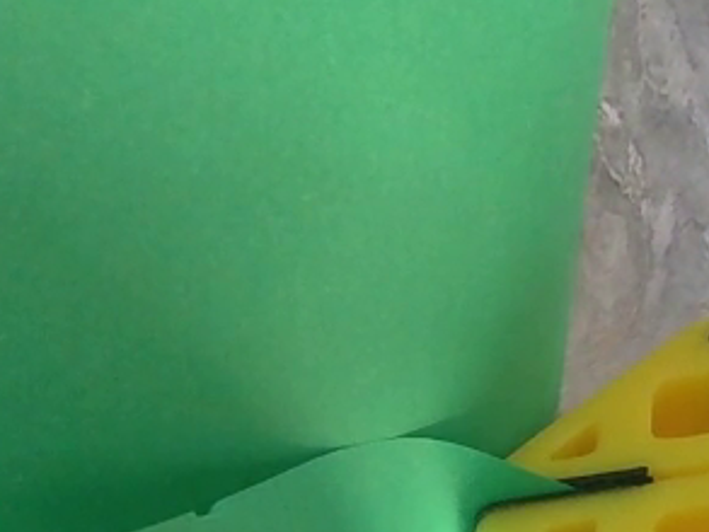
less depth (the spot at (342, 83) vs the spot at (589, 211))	spot at (342, 83)
